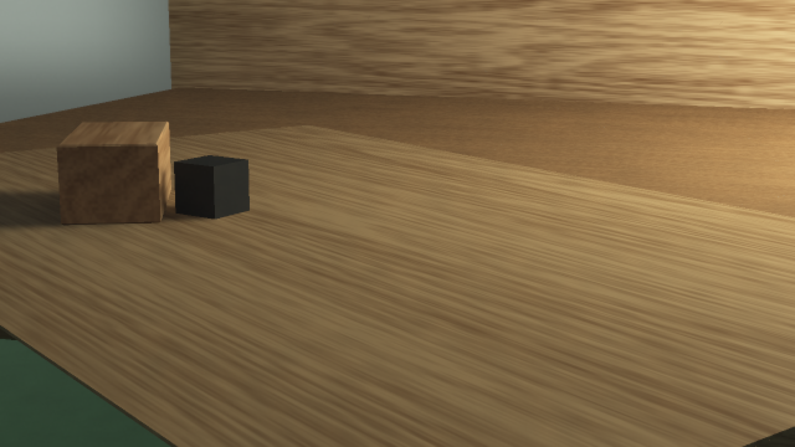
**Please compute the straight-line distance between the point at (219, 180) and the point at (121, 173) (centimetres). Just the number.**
5.5

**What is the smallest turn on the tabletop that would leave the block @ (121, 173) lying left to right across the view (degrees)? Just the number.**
83

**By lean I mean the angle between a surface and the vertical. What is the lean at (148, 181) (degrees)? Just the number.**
0

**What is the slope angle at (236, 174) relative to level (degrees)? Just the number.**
90

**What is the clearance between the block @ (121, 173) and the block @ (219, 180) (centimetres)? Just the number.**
0.7

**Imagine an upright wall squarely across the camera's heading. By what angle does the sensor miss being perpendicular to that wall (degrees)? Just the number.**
78

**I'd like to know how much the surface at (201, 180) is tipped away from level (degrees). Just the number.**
90

